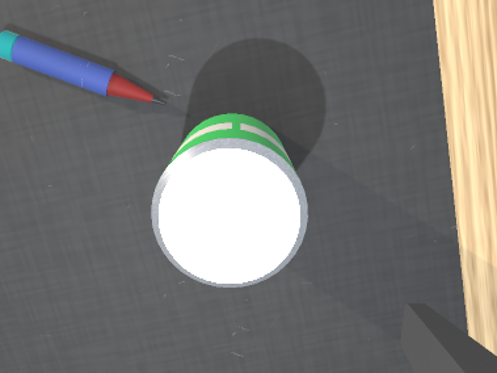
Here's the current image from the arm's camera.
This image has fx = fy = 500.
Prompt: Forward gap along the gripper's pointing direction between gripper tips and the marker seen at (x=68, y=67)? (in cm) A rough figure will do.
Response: 20

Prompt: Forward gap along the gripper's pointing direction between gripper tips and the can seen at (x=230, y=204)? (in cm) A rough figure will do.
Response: 11

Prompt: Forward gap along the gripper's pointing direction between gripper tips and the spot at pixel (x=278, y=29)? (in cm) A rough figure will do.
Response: 22

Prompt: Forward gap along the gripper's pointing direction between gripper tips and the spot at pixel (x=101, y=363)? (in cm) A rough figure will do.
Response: 22

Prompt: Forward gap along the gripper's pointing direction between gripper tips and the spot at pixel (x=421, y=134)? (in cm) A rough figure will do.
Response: 22

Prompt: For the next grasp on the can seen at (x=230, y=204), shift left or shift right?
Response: right

